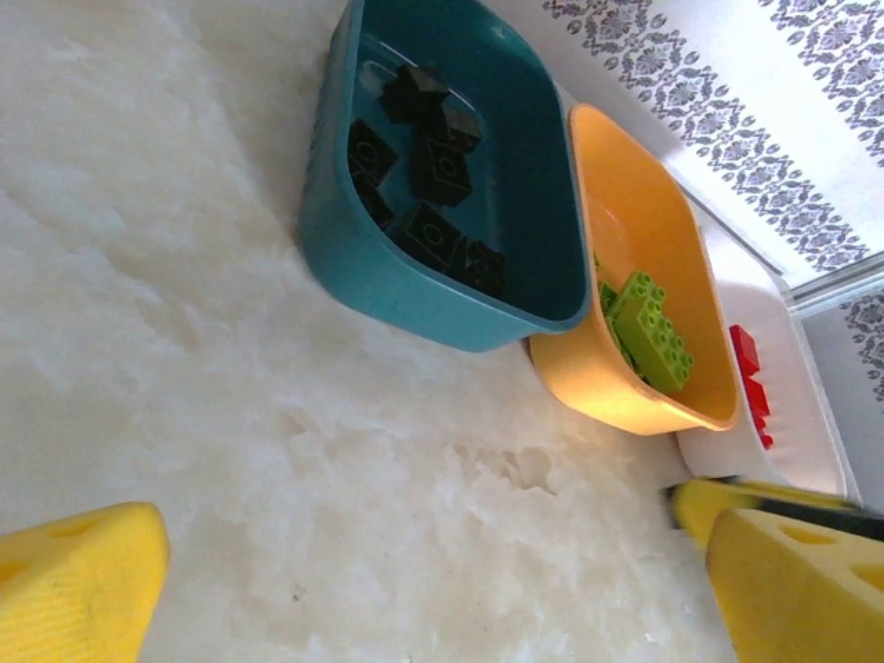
From this vantage point, how far off is the orange-yellow tub (cm)?
=> 48.8
Depth of the small black plastic brick seen at column 416, row 90 from the viewer (cm)?
=> 33.7
how wide the small black plastic brick seen at column 416, row 90 is (cm)?
=> 2.8
Along the viewing direction, how far away is the red lego seen at column 750, row 351 (cm)?
=> 51.7
